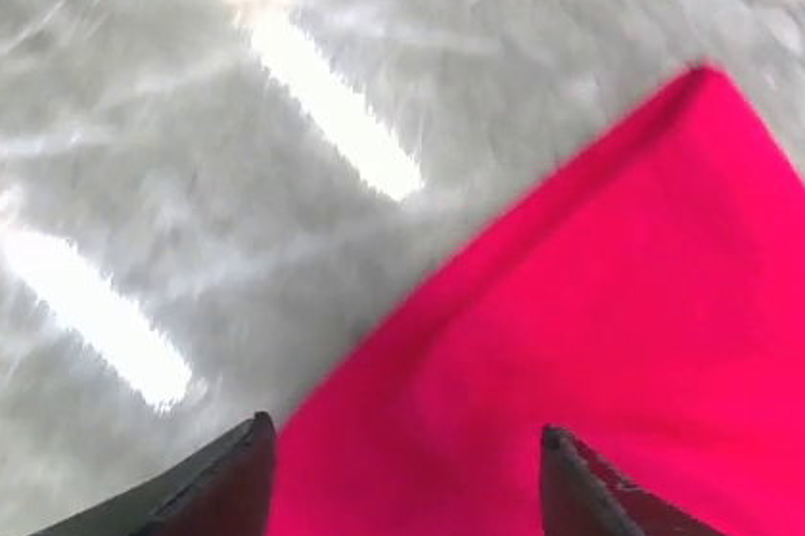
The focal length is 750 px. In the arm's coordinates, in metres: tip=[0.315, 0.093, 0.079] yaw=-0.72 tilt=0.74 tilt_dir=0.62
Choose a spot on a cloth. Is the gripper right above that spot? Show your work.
Cloth: at (669, 307)
Going straight down, the gripper lands at: (366, 375)
Error right in the picture ~ 0.090 m
Error up in the picture ~ 0.020 m
Picture right, in the arm's axes = (cos(yaw), sin(yaw)) = (cos(-0.72), sin(-0.72)) = (0.752, -0.659)
Picture up, in the arm's axes = (-sin(yaw), cos(yaw)) = (0.659, 0.752)
Move = error right * picture right + error up * picture up = 0.090 * (0.752, -0.659) + 0.020 * (0.659, 0.752) = (0.081, -0.044) m
Goal = tip + move = (0.315, 0.093) + (0.081, -0.044) = (0.396, 0.049) m
Distance to move = sqrt(0.081**2 + (-0.044)**2) = 0.092 m
Lined up (within 0.02 m)? 0.092 >= 0.02, so no
